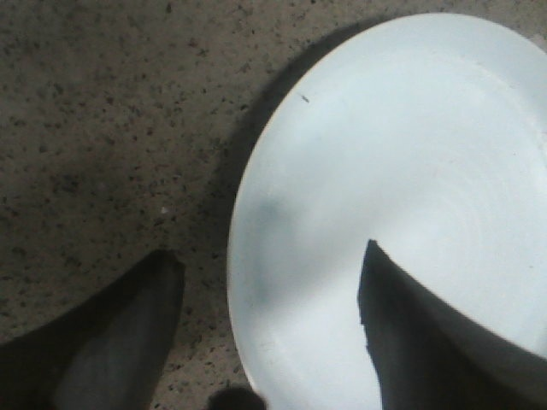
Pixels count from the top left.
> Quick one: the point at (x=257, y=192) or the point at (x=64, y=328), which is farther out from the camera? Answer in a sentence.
Of the pair the point at (x=64, y=328) and the point at (x=257, y=192), the one farther out is the point at (x=257, y=192).
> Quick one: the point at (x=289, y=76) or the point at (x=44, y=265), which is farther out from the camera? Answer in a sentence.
Of the pair the point at (x=44, y=265) and the point at (x=289, y=76), the one farther out is the point at (x=289, y=76).
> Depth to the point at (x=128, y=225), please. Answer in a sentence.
The photo places the point at (x=128, y=225) at a depth of 14.3 centimeters.
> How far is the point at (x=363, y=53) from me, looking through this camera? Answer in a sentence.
The photo places the point at (x=363, y=53) at a depth of 15.2 centimeters.
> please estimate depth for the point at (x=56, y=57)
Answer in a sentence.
The distance from the camera to the point at (x=56, y=57) is 13.5 centimeters.
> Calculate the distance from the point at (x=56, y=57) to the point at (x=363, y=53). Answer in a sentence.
The vector from the point at (x=56, y=57) to the point at (x=363, y=53) has a length of 10.3 centimeters.
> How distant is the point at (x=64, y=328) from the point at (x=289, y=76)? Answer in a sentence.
The distance separating the point at (x=289, y=76) and the point at (x=64, y=328) is roughly 11.7 centimeters.
